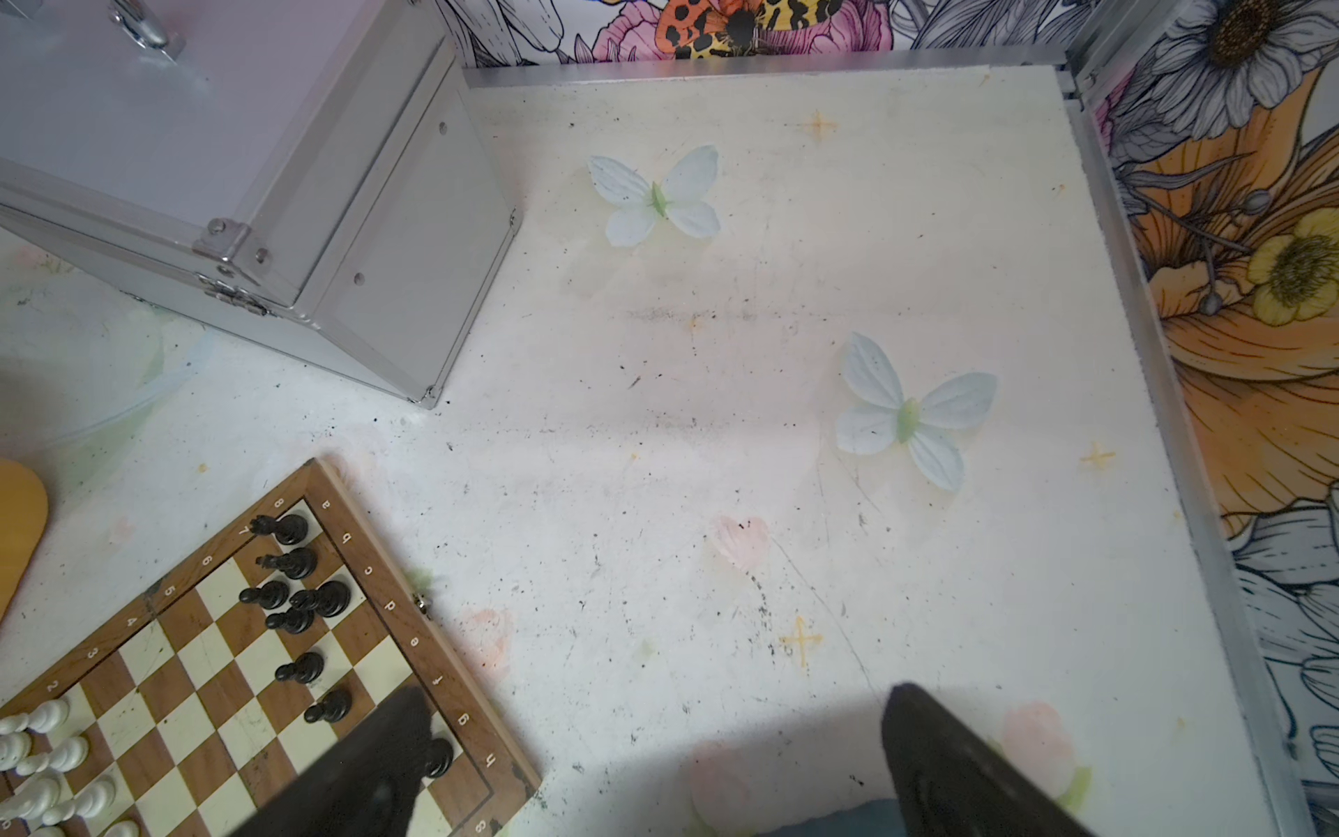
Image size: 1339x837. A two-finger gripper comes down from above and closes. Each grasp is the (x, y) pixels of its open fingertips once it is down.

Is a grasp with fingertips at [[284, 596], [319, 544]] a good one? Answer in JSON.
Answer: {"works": true}

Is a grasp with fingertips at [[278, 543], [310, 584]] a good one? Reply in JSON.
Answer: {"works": false, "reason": "blocked"}

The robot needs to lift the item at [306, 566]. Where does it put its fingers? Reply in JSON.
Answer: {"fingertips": [[276, 585], [316, 546]]}

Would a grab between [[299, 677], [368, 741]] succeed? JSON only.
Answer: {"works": false, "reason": "blocked"}

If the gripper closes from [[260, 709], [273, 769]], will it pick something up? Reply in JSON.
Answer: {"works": false, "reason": "misses"}

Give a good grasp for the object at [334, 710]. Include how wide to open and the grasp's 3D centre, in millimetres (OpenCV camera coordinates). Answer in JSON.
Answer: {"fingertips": [[295, 723], [370, 693]], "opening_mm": 43, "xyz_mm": [-182, 139, 264]}

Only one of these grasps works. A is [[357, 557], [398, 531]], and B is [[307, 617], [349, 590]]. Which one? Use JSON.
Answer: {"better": "B", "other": "misses"}

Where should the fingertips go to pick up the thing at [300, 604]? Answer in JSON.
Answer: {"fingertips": [[328, 640], [331, 564]]}

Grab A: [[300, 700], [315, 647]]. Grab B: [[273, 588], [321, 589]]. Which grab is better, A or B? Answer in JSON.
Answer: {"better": "A", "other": "misses"}

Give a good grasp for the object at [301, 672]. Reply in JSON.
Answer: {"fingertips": [[265, 676], [345, 663]]}

